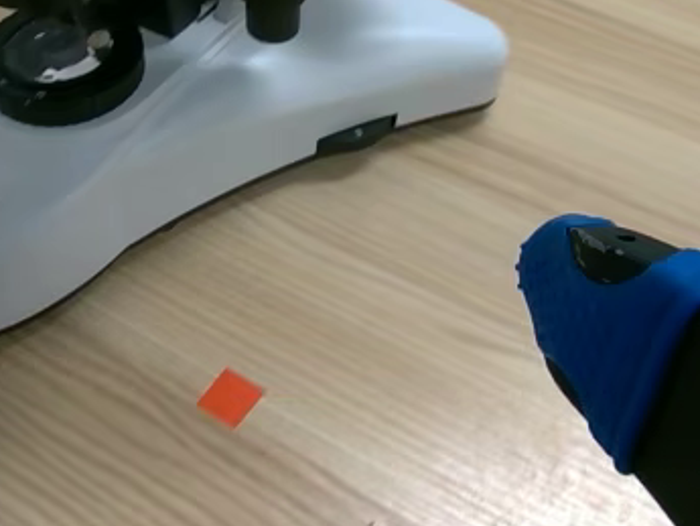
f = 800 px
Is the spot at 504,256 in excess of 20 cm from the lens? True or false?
True

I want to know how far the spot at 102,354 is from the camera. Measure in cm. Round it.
Roughly 32 cm.

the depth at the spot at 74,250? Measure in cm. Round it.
Around 30 cm.

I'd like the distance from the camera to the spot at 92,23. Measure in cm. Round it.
I'd estimate 30 cm.

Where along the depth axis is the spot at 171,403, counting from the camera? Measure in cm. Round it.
Its depth is about 31 cm.

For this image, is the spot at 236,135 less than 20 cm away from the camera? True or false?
False

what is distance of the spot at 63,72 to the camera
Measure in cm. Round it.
Maybe 29 cm.

